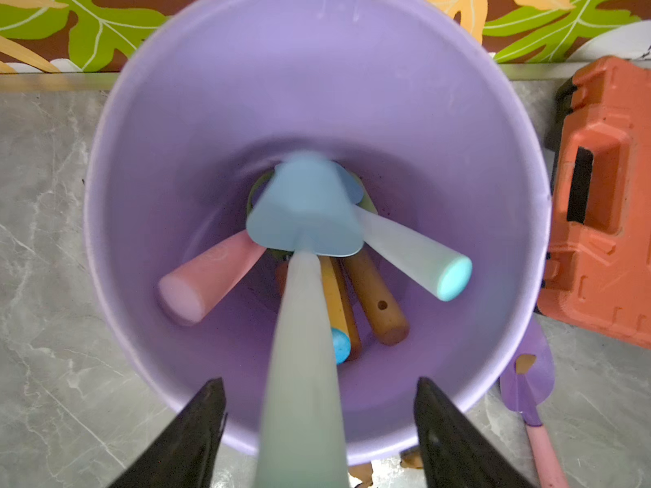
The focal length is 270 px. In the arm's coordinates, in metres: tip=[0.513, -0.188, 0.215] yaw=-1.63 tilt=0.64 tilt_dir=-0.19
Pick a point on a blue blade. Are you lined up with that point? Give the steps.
Blue blade: at (303, 216)
Going straight down, the gripper lands at: (299, 324)
Offset right in the picture ≈ -0.002 m
Offset up in the picture ≈ 0.075 m
Picture right, in the arm's axes = (cos(yaw), sin(yaw)) = (cos(-1.63), sin(-1.63)) = (-0.059, -0.998)
Picture up, in the arm's axes = (-sin(yaw), cos(yaw)) = (0.998, -0.059)
Move = offset right × picture right + offset up × picture up = -0.002 × (-0.059, -0.998) + 0.075 × (0.998, -0.059) = (0.075, -0.002) m
New position = tip + move = (0.513, -0.188) + (0.075, -0.002) = (0.588, -0.190) m
Length of the move = √(0.075² + (-0.002)²) = 0.075 m
Lined up (within 0.02 m)? 0.075 ≥ 0.02, so no
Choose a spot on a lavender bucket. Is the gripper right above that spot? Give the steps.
Lavender bucket: at (164, 126)
Going straight down, the gripper lands at: (299, 324)
Offset right in the picture ≈ -0.073 m
Offset up in the picture ≈ 0.109 m
Picture right, in the arm's axes = (cos(yaw), sin(yaw)) = (cos(-1.63), sin(-1.63)) = (-0.059, -0.998)
Picture up, in the arm's axes = (-sin(yaw), cos(yaw)) = (0.998, -0.059)
Move = offset right × picture right + offset up × picture up = -0.073 × (-0.059, -0.998) + 0.109 × (0.998, -0.059) = (0.113, 0.066) m
New position = tip + move = (0.513, -0.188) + (0.113, 0.066) = (0.626, -0.122) m
Length of the move = √(0.113² + 0.066²) = 0.131 m
Lined up (within 0.02 m)? 0.131 ≥ 0.02, so no
